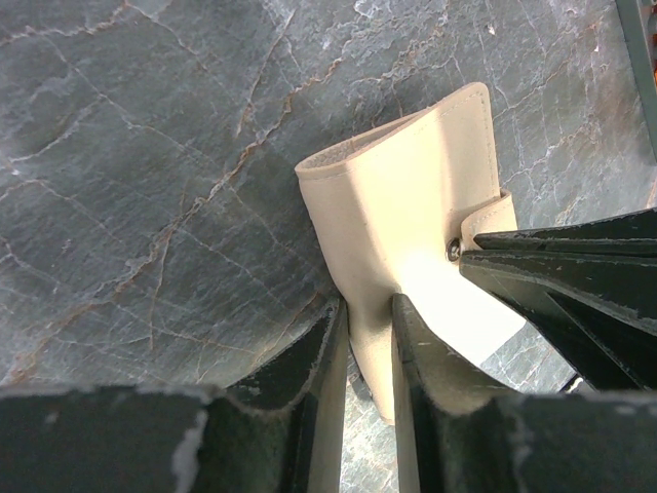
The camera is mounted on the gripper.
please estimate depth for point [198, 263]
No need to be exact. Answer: The distance from the camera to point [198, 263] is 12 centimetres.
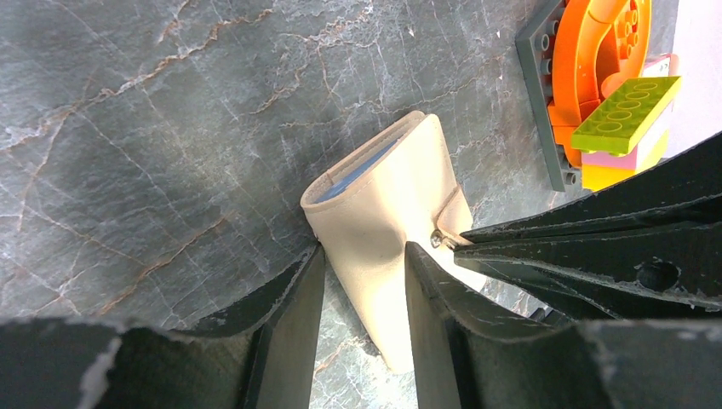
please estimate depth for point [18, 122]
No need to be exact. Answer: The distance from the camera to point [18, 122] is 9 centimetres.
